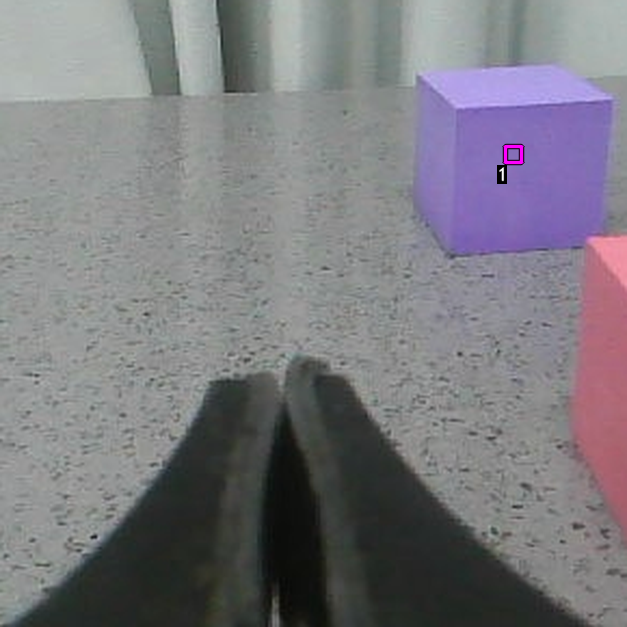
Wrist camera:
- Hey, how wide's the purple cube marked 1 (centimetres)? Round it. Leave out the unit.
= 8
